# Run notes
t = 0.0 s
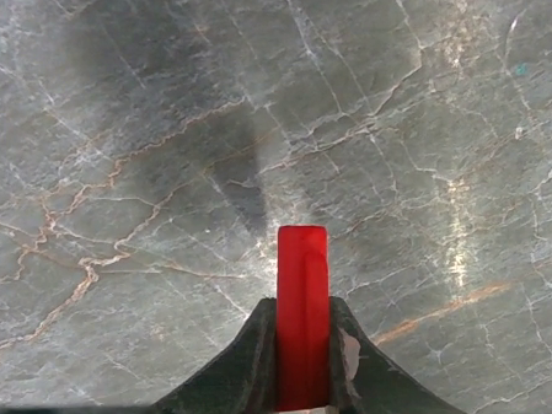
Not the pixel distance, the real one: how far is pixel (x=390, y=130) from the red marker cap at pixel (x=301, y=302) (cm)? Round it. Roughly 5 cm.
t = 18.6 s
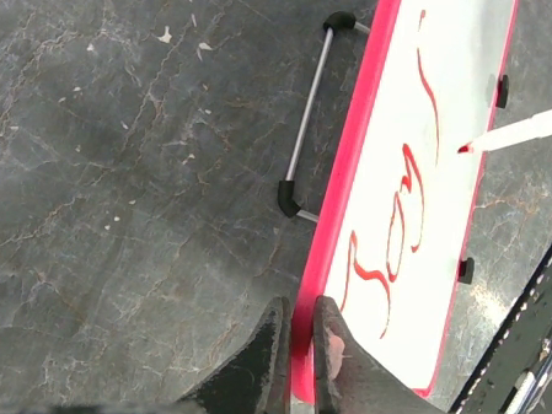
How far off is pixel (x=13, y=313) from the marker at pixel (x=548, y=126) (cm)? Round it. Roughly 28 cm.
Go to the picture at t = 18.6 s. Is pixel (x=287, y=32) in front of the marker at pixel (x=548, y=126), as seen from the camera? No.
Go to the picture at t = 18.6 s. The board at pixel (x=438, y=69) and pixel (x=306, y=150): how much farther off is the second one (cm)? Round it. Roughly 15 cm.
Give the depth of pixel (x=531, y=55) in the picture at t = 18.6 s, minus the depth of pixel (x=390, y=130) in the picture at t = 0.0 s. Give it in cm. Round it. 36 cm.
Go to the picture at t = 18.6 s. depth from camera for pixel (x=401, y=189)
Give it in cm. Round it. Roughly 21 cm.
